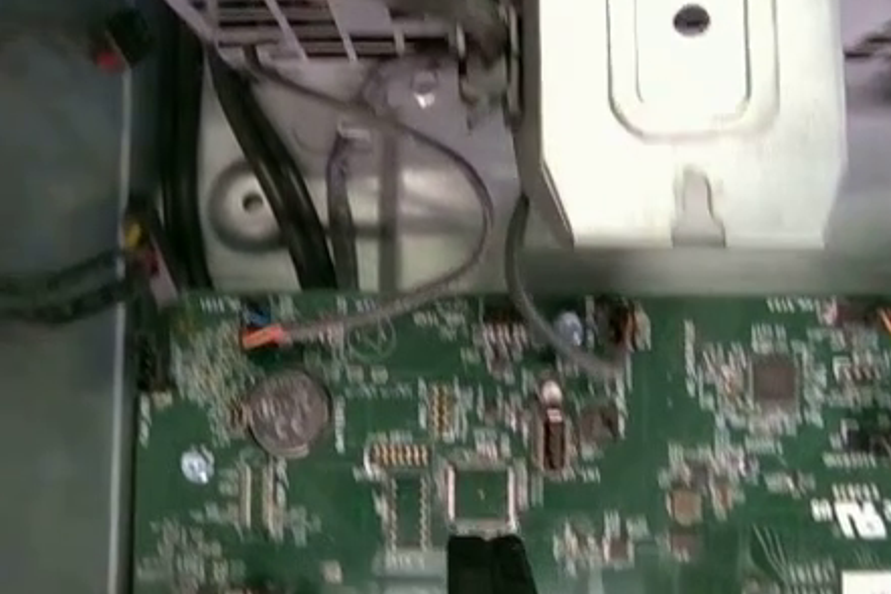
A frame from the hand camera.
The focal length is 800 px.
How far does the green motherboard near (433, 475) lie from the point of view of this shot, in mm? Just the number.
202
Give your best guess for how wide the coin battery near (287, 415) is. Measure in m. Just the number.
0.020
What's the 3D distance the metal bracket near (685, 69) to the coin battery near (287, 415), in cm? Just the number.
12.6
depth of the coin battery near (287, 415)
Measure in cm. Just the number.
19.8
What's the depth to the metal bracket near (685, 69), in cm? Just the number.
12.5
